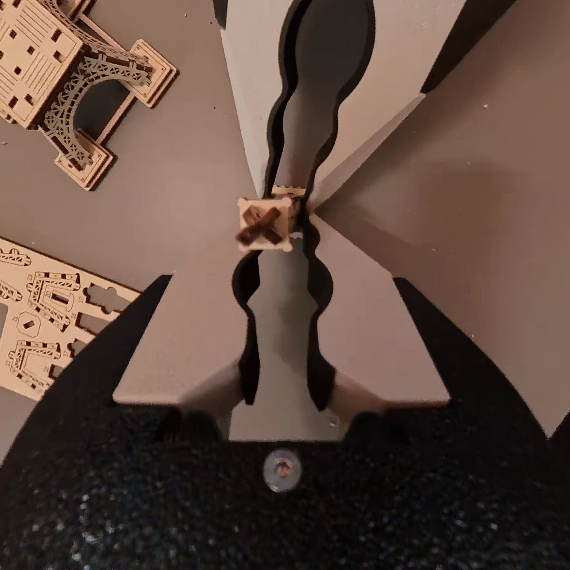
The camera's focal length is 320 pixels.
The range from the camera to the surface at (277,324) is 0.190m.
A string stretched from the surface at (329,153) to the surface at (277,324) would measure 0.106m.
The surface at (477,213) has a depth from the camera of 0.165m.
Depth-wise, the surface at (562,57) exceeds the surface at (329,153) by 0.032m.
